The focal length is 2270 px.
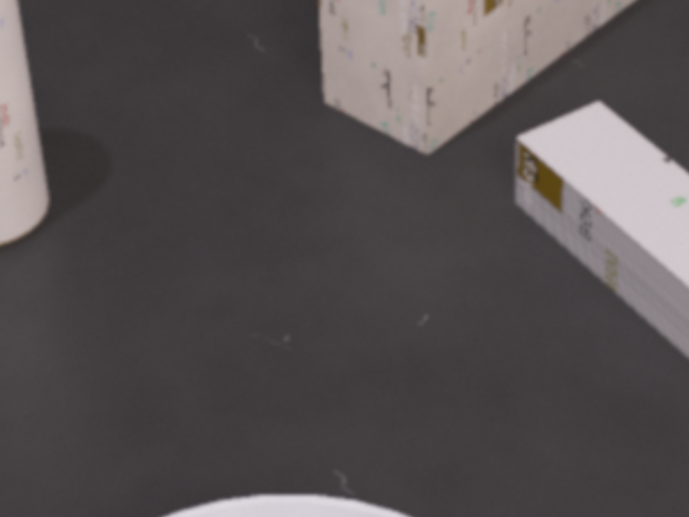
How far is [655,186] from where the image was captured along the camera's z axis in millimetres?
908

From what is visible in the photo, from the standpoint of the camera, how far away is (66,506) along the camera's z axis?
0.84 m

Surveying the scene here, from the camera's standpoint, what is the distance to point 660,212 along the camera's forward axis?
89.6 cm

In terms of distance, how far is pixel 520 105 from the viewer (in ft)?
3.32

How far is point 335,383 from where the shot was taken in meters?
0.88

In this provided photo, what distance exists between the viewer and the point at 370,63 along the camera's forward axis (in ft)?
3.22

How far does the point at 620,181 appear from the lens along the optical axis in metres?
0.91
